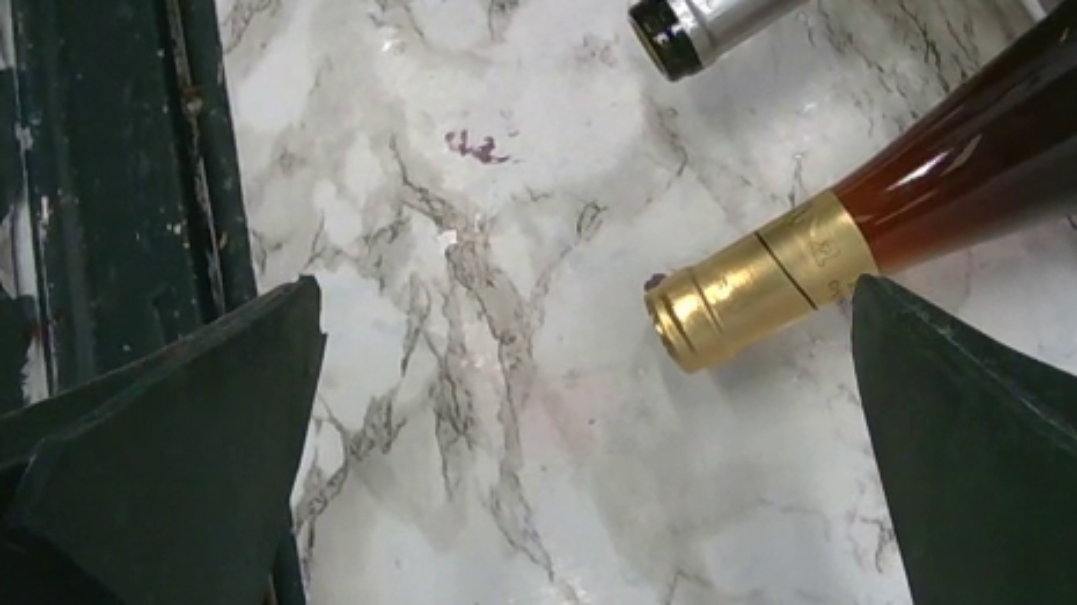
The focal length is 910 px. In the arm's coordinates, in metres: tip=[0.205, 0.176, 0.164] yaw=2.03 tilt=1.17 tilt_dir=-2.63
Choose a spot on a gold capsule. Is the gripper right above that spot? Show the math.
Gold capsule: at (770, 283)
Going straight down, the gripper lands at: (669, 379)
Error right in the image ≈ 0.033 m
Error up in the image ≈ 0.021 m
Image right, in the arm's axes = (cos(yaw), sin(yaw)) = (cos(2.03), sin(2.03)) = (-0.443, 0.896)
Image up, in the arm's axes = (-sin(yaw), cos(yaw)) = (-0.896, -0.443)
Move = error right × image right + error up × image up = 0.033 × (-0.443, 0.896) + 0.021 × (-0.896, -0.443) = (-0.033, 0.020) m
Target = tip + move = (0.205, 0.176) + (-0.033, 0.020) = (0.172, 0.196) m
Distance to move = √((-0.033)² + 0.020²) = 0.039 m
Lined up (within 0.02 m)? 0.039 ≥ 0.02, so no
